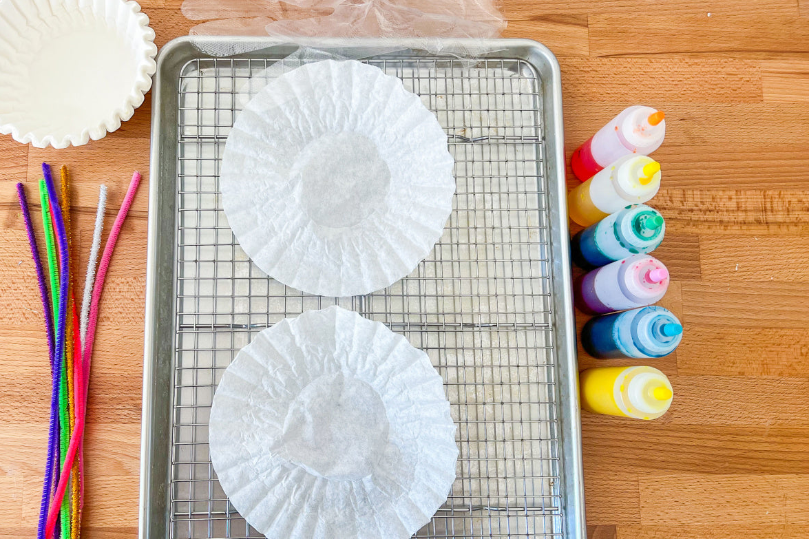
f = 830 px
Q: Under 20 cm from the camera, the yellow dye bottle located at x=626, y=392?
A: Nope.
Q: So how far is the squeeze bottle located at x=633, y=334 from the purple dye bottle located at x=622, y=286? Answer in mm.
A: About 36 mm.
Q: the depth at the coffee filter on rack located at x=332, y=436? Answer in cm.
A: About 60.6 cm.
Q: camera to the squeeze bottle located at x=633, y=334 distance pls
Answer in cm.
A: About 58.5 cm.
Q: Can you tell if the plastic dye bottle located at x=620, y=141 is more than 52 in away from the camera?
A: Nope.
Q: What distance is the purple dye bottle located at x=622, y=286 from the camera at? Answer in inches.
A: About 22.9 in.
